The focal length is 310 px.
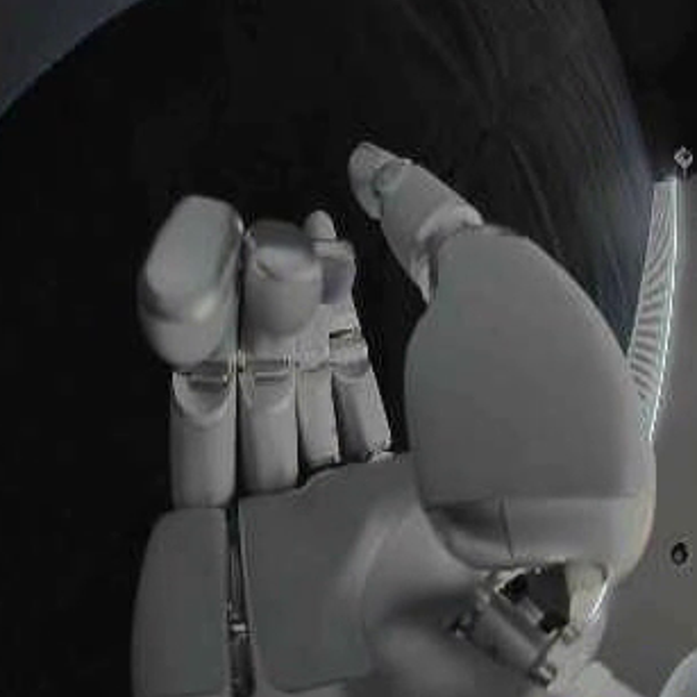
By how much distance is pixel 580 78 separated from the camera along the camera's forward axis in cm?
97.0

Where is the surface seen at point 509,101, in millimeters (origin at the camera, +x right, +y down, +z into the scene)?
(517, -637, 760)

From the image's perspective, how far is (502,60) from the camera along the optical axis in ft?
2.417

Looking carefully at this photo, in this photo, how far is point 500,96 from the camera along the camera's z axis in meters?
0.742

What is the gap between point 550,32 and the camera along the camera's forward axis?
85.1 centimetres

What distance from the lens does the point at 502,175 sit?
2.522ft

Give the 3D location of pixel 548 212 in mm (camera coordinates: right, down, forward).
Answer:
(706, -370, 882)

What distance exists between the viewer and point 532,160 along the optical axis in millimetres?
825

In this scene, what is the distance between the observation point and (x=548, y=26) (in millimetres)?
840

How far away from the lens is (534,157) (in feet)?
2.729

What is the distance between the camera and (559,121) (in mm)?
893
